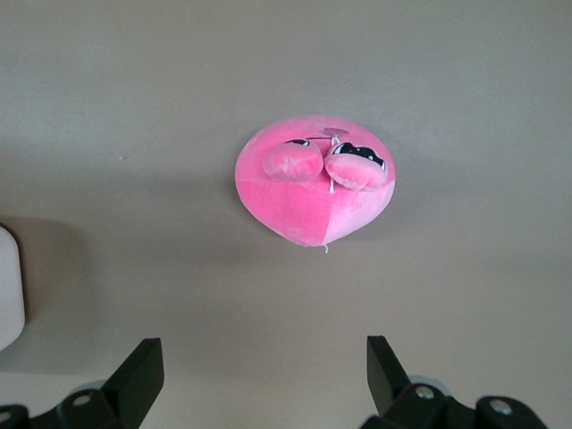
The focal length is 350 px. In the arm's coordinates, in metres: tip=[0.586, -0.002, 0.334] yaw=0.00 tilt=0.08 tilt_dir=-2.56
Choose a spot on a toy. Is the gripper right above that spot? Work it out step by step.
Toy: at (315, 176)
Going straight down, the gripper lands at: (290, 236)
Gap right in the picture ≈ 0.026 m
Gap up in the picture ≈ 0.070 m
Picture right, in the arm's axes = (cos(yaw), sin(yaw)) = (cos(0.00), sin(0.00)) = (1.000, 0.000)
Picture up, in the arm's axes = (-sin(yaw), cos(yaw)) = (0.000, 1.000)
Move = gap right × picture right + gap up × picture up = 0.026 × (1.000, 0.000) + 0.070 × (0.000, 1.000) = (0.026, 0.070) m
New position = tip + move = (0.586, -0.002) + (0.026, 0.070) = (0.612, 0.068) m
Length of the move = √(0.026² + 0.070²) = 0.075 m
Lined up (within 0.02 m)? 0.075 ≥ 0.02, so no
